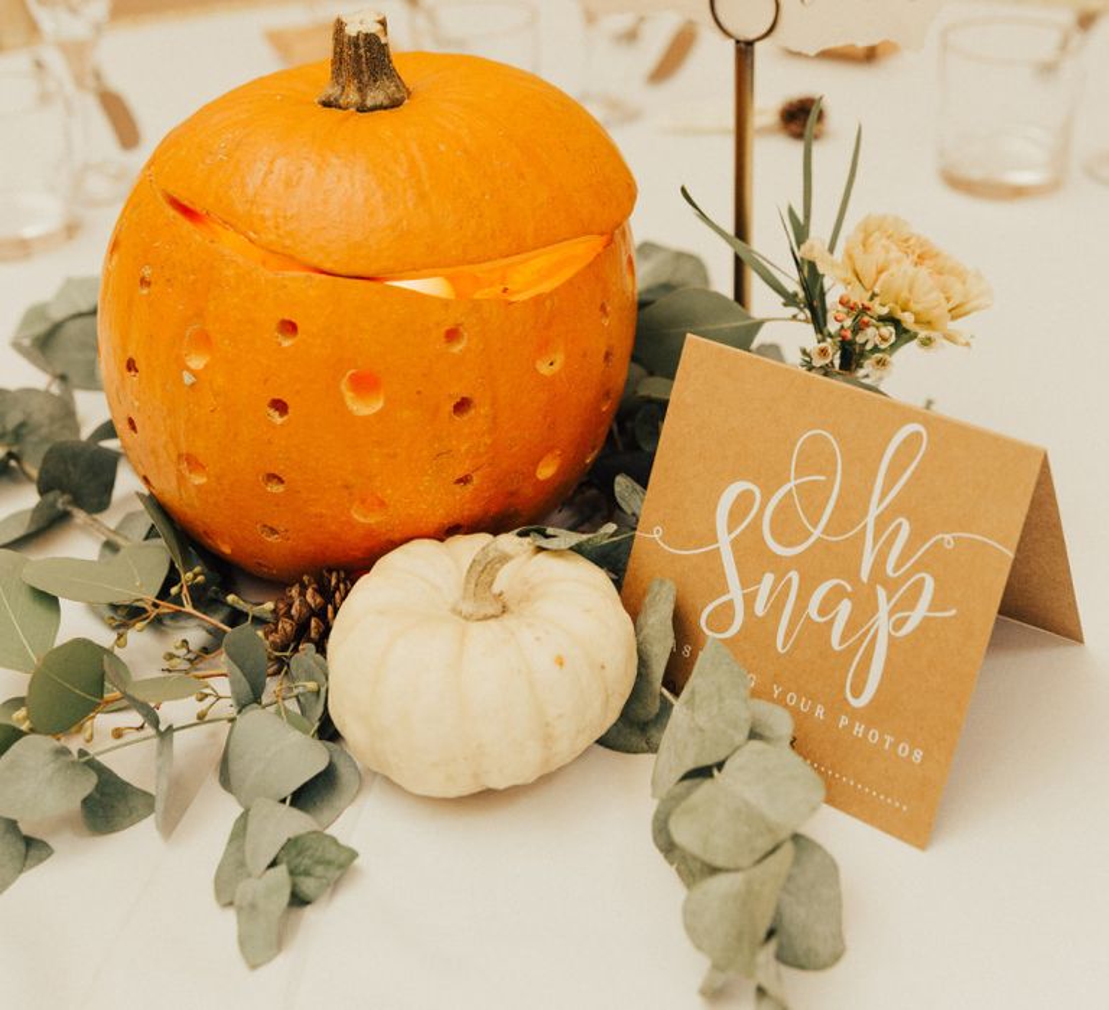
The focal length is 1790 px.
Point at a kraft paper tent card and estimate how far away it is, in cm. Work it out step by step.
Position in the image: (849, 563)
Opposite edges: (685, 351), (962, 719)
Apparent size = sqrt((962 - 685)^2 + (719 - 351)^2) = 461 px
Real size: about 14.8 cm
Depth = focal length * real size / apparent size = 1790 * 14.8 / 461 = 57.5 cm
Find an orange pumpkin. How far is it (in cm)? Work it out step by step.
Position in the image: (368, 305)
Opposite edges: (135, 465), (607, 140)
Apparent size = sqrt((607 - 135)^2 + (465 - 140)^2) = 573 px
Real size: about 19.3 cm
Depth = focal length * real size / apparent size = 1790 * 19.3 / 573 = 60.3 cm
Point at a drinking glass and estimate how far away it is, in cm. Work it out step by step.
Position in the image: (1007, 106)
Opposite edges: (998, 196), (1015, 16)
Apparent size = sqrt((1015 - 998)^2 + (196 - 16)^2) = 181 px
Real size: about 9.6 cm
Depth = focal length * real size / apparent size = 1790 * 9.6 / 181 = 94.9 cm
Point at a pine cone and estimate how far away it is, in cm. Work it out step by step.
Position in the image: (305, 615)
Opposite edges: (270, 673), (341, 572)
Apparent size = sqrt((341 - 270)^2 + (673 - 572)^2) = 123 px
Real size: about 4.3 cm
Depth = focal length * real size / apparent size = 1790 * 4.3 / 123 = 62.6 cm
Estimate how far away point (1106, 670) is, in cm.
61.3
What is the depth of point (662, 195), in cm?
99.9
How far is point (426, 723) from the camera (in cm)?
55.1
